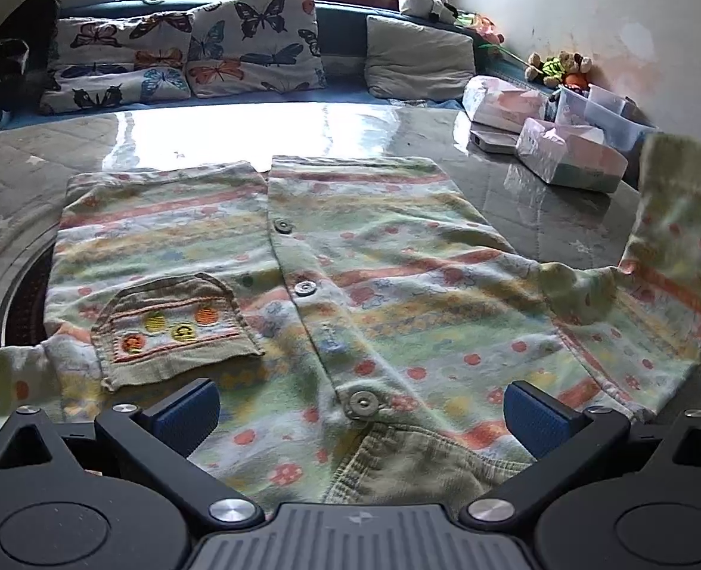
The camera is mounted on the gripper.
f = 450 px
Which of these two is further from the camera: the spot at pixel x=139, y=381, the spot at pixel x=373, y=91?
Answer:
The spot at pixel x=373, y=91.
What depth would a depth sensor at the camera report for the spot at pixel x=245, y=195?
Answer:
34.0 cm.
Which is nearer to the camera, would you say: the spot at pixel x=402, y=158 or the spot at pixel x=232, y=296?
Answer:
The spot at pixel x=232, y=296.
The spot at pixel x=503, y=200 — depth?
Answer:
41.5 cm.
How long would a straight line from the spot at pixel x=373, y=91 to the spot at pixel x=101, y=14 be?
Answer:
126.9 cm.
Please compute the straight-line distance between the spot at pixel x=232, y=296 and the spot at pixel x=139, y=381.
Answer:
7.7 cm.
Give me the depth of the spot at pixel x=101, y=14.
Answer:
137.4 cm.
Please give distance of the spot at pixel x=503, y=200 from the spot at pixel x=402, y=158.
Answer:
11.5 cm.
